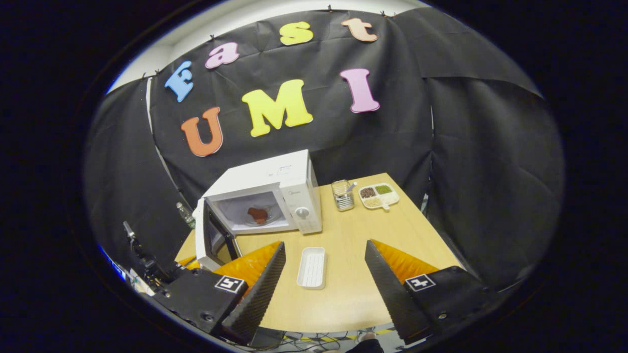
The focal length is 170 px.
How far into the scene is point x=223, y=173, counting from the camera (m)?
0.931
depth of point x=341, y=171
(Unit: m)
0.960
Between point x=223, y=173 and point x=341, y=171, what's the distance (m)?
0.767
Of point x=370, y=89 and point x=336, y=275, which lies nearer to the camera?
point x=336, y=275
Point x=318, y=269 and point x=325, y=82: which of them is farther from the lens?
point x=325, y=82
